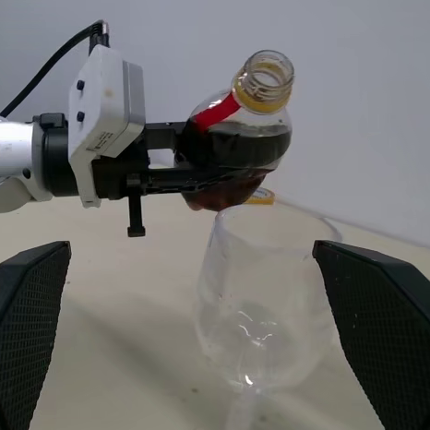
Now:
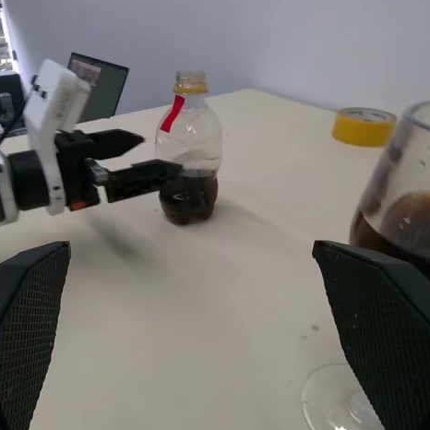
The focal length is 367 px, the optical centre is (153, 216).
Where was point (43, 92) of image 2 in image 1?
moved
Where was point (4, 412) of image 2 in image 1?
on the gripper
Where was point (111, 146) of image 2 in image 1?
moved
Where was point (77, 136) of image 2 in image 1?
moved
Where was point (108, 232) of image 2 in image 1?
hidden
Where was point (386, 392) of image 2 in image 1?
on the gripper
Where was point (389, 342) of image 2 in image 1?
on the gripper
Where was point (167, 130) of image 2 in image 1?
moved
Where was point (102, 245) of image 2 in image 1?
out of view
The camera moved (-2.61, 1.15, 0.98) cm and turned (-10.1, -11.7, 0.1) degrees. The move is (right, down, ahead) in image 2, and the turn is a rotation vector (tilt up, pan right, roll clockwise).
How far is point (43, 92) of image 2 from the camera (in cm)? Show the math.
Match in image 1: it moved, so can't triangulate
Depth ≈ 29.0 cm
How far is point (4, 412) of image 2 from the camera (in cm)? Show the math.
Match in image 1: it moves with the camera, so can't triangulate
Depth ≈ 6.2 cm
